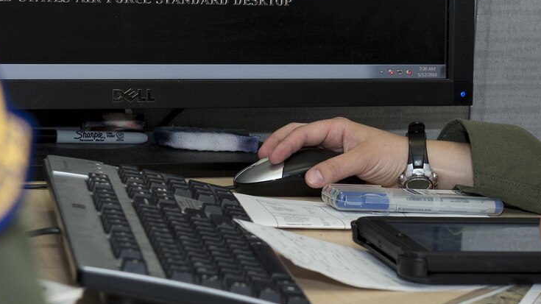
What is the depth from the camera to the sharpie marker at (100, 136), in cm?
134.9
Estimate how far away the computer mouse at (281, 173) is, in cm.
128.8
